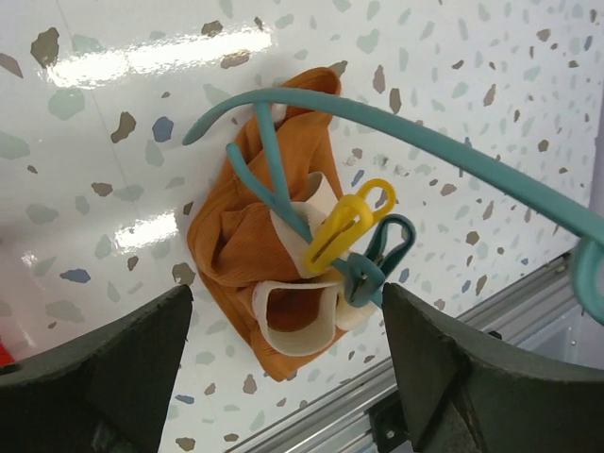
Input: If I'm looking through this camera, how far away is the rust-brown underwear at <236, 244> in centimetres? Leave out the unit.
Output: 22.2
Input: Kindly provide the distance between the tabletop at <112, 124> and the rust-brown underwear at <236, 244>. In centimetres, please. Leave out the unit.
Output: 10.2
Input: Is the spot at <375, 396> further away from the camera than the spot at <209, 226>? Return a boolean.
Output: True
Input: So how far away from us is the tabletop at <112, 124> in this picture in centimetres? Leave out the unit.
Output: 21.5
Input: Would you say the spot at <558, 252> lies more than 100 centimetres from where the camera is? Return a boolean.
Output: False
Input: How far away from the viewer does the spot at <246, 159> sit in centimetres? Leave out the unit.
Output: 25.5
